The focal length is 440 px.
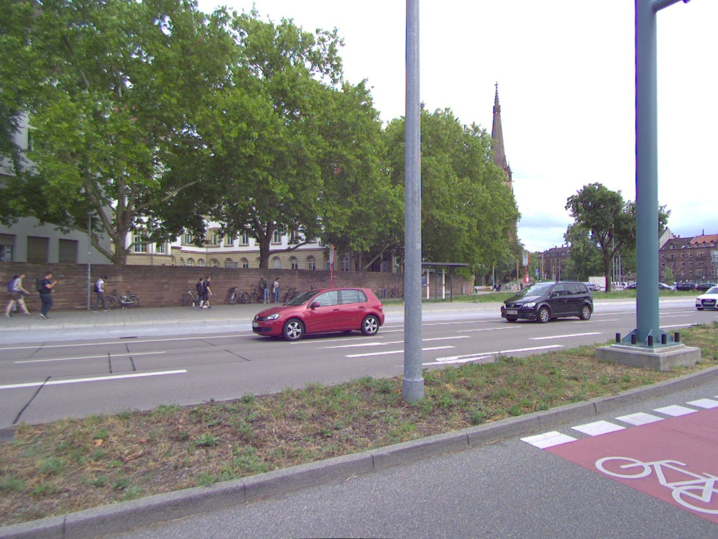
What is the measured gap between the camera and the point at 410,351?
940 centimetres

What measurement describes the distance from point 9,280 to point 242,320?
9.62 metres

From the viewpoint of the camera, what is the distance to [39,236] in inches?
1124

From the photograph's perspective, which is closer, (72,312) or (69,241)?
(72,312)

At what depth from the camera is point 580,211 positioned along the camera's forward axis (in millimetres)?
45418

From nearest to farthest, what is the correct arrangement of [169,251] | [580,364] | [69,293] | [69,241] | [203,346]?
1. [580,364]
2. [203,346]
3. [69,293]
4. [69,241]
5. [169,251]

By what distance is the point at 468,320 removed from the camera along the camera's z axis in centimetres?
1757

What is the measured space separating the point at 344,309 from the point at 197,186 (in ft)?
53.2

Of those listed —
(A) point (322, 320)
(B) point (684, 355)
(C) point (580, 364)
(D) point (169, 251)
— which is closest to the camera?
(C) point (580, 364)

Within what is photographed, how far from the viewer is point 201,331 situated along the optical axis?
1447 centimetres

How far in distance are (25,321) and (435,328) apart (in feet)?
47.0

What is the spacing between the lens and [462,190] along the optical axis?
3976cm

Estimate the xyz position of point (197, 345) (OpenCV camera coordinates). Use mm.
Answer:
(-3968, 1794, 10728)

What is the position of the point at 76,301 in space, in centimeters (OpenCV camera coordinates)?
(-1376, 150, 2115)

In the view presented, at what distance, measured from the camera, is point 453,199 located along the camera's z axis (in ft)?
126

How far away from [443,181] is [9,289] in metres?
26.6

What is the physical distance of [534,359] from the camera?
23.9 ft

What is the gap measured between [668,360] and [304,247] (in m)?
57.0

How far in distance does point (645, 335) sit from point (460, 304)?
1811 cm

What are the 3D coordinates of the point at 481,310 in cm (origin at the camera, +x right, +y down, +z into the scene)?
(657, 209, 2399)

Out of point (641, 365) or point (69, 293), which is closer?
point (641, 365)

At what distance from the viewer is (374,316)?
45.8 ft

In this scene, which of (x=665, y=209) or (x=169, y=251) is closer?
(x=665, y=209)
